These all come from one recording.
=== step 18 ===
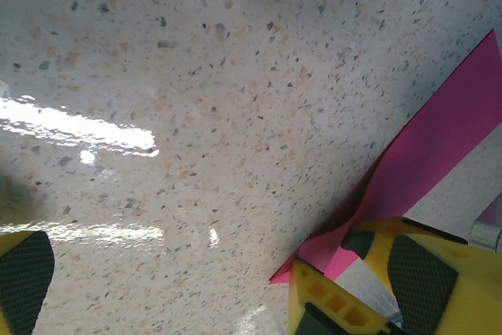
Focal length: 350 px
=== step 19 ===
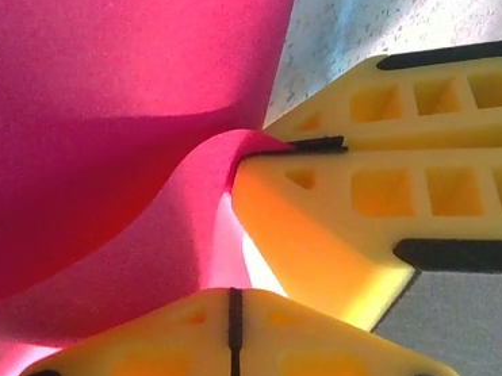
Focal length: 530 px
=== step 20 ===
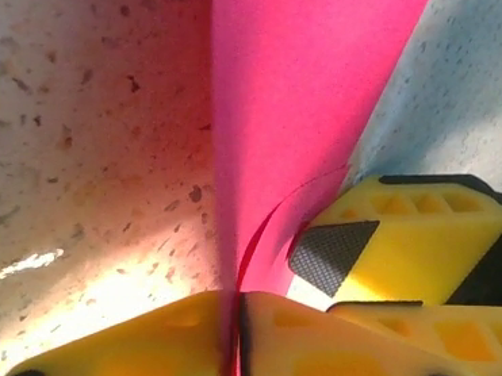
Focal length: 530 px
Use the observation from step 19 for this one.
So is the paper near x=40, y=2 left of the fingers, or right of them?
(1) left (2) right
1
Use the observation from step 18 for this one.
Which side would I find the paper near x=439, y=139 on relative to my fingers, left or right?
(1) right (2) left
1
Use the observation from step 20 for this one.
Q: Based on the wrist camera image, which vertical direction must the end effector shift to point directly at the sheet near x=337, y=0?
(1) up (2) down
1
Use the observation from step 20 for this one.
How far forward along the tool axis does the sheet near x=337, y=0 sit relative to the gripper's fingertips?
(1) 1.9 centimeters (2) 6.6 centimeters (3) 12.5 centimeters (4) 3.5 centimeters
4
